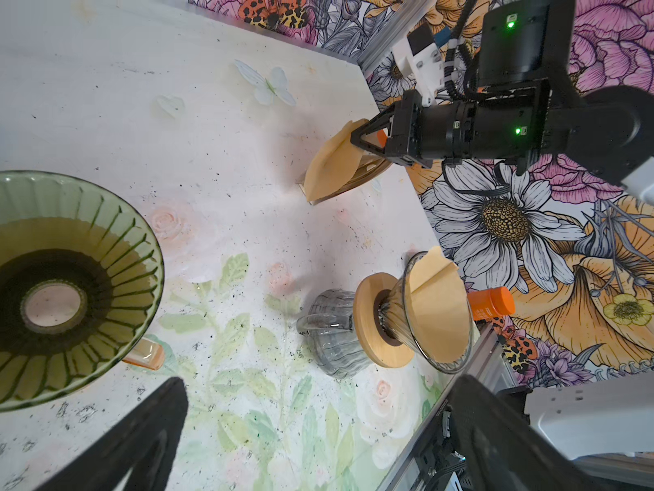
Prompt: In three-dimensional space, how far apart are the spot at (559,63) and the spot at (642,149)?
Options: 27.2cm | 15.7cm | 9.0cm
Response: 9.0cm

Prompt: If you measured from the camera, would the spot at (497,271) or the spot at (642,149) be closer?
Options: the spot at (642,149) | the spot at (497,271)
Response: the spot at (642,149)

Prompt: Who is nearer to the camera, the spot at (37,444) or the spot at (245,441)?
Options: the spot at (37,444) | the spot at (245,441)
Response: the spot at (37,444)

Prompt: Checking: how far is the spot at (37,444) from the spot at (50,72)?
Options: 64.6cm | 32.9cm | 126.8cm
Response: 32.9cm

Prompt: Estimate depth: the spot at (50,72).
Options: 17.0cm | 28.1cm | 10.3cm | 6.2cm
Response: 28.1cm

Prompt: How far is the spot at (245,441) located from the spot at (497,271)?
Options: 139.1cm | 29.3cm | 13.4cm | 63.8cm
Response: 63.8cm

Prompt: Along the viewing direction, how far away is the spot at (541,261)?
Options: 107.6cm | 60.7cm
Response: 60.7cm

